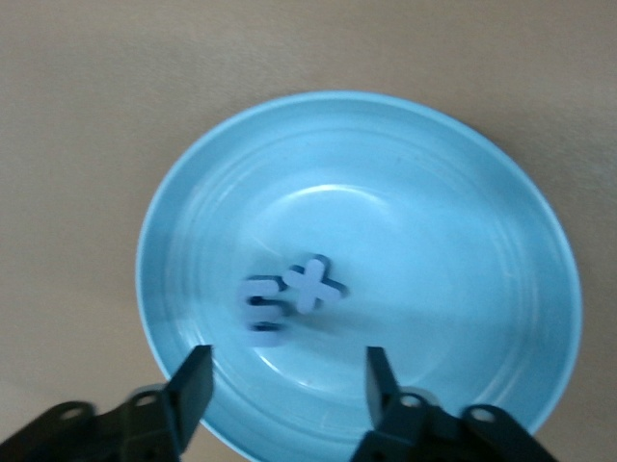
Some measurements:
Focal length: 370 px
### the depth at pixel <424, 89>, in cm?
About 15.9 cm

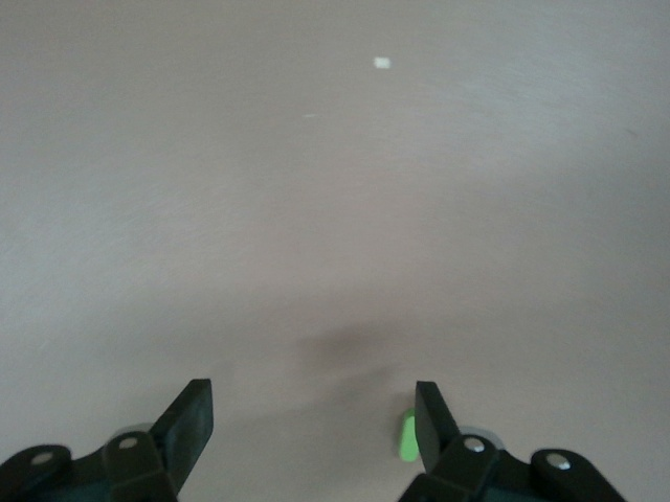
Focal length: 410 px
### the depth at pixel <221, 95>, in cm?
About 18.8 cm

